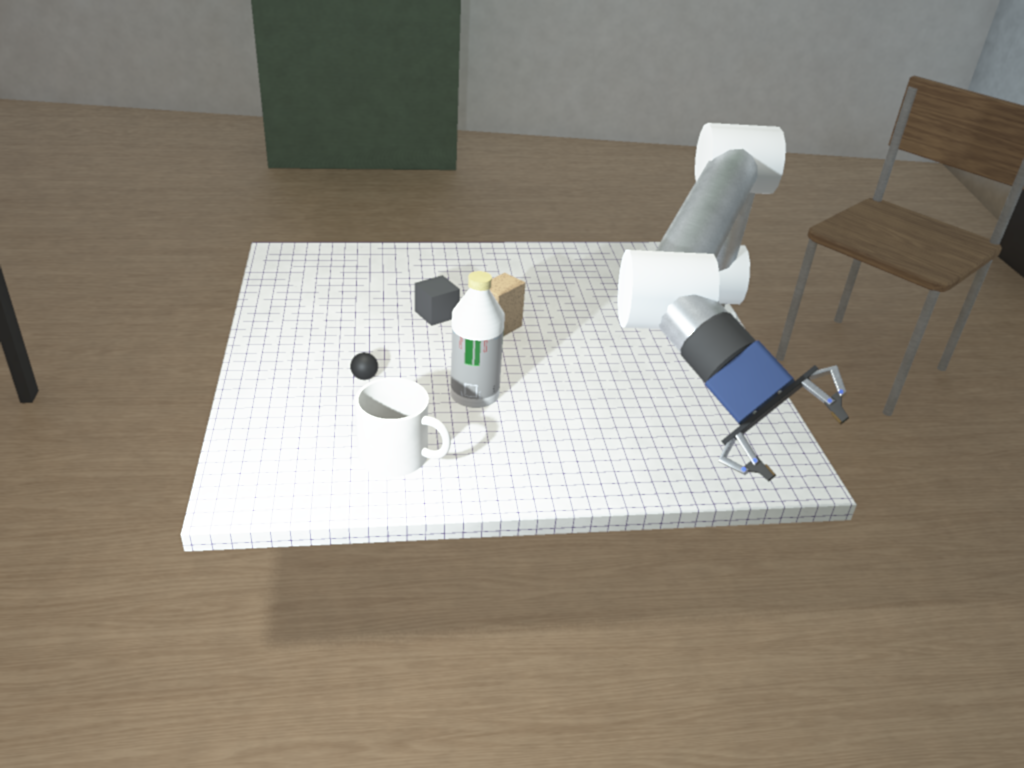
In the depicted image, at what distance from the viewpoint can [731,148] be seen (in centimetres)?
118.8

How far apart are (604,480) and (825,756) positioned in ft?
3.299

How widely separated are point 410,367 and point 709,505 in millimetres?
472

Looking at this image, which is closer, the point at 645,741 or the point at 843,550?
the point at 645,741

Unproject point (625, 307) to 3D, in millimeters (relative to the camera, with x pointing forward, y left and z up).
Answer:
(1031, -132, 89)

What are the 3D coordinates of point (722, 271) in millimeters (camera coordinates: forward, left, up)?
(1321, -314, 168)

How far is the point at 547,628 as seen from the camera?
1952 millimetres

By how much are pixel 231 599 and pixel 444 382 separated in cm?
99.5

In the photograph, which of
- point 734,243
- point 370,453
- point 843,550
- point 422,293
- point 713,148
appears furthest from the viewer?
point 843,550

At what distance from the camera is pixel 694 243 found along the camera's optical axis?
3.443 ft

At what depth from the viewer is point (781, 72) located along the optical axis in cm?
426.0

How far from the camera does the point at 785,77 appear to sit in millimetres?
4273

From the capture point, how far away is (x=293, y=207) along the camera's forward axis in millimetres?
3607

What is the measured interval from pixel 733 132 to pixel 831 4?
341.5 cm

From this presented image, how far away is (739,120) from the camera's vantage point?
4399mm

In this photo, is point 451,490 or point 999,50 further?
point 999,50

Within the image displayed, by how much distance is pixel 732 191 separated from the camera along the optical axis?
3.710 ft
